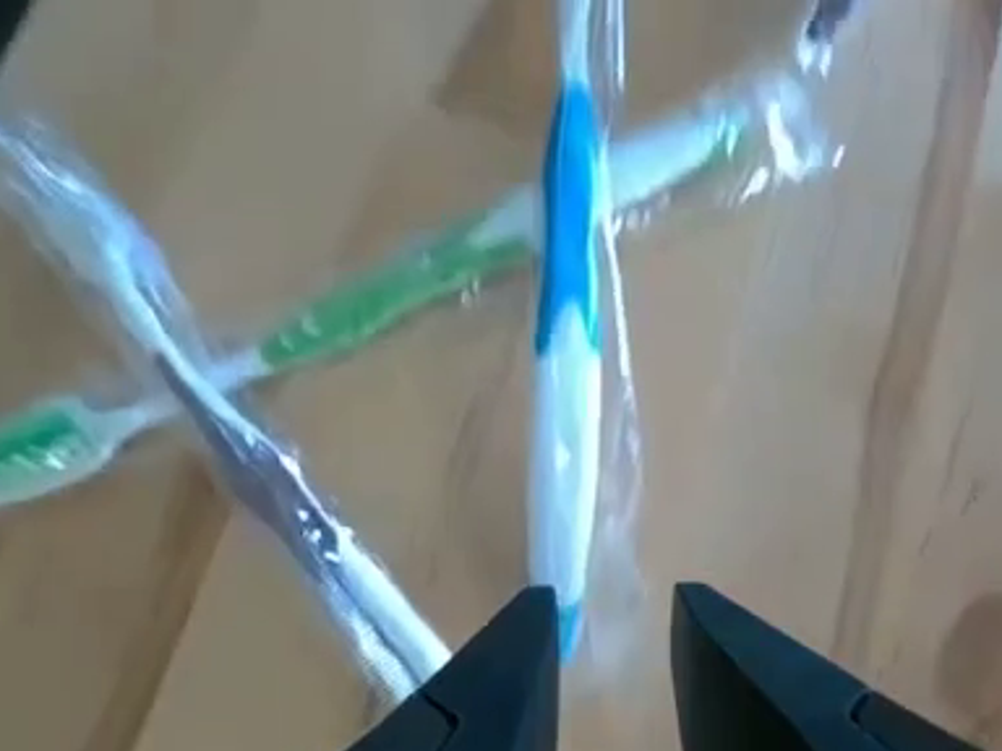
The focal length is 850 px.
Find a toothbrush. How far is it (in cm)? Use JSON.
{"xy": [572, 170], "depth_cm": 17.8}
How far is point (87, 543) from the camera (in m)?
0.168
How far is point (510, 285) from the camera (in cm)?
18.2
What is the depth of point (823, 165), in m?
0.192
